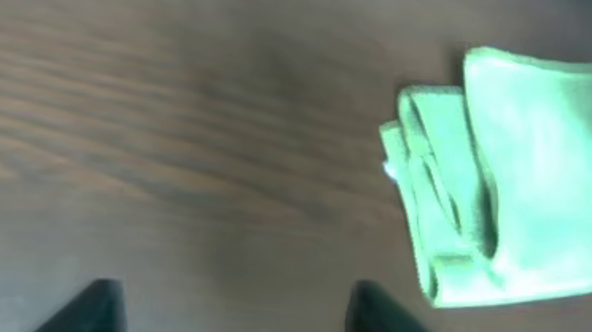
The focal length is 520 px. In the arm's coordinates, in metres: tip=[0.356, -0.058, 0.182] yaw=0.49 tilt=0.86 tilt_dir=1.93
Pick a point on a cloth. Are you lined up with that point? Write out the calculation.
Cloth: at (521, 166)
Where the gripper would land if lowered straight down: (169, 326)
Error right in the image ≈ 0.220 m
Error up in the image ≈ 0.099 m
Image right, in the arm's axes = (cos(yaw), sin(yaw)) = (cos(0.49), sin(0.49)) = (0.882, 0.471)
Image up, in the arm's axes = (-sin(yaw), cos(yaw)) = (-0.471, 0.882)
Move = error right × image right + error up × image up = 0.220 × (0.882, 0.471) + 0.099 × (-0.471, 0.882) = (0.147, 0.191) m
Goal = tip + move = (0.356, -0.058) + (0.147, 0.191) = (0.503, 0.133) m
Distance to move = √(0.147² + 0.191²) = 0.241 m
Lined up (within 0.02 m)? 0.241 ≥ 0.02, so no
